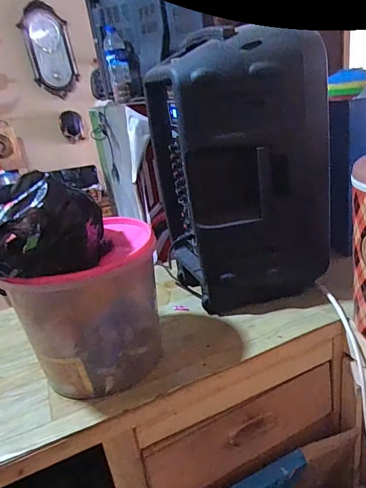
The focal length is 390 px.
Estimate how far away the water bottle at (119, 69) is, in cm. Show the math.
Endpoints: (110, 25), (126, 103)
Real span ≈ 27.4 cm
Span in pixels = √((126 − 110)² + (103 − 25)²) = 80 px
Distance from the camera = focal length × real span / span in pixels = 390 × 27.4 / 80 = 133.6 cm
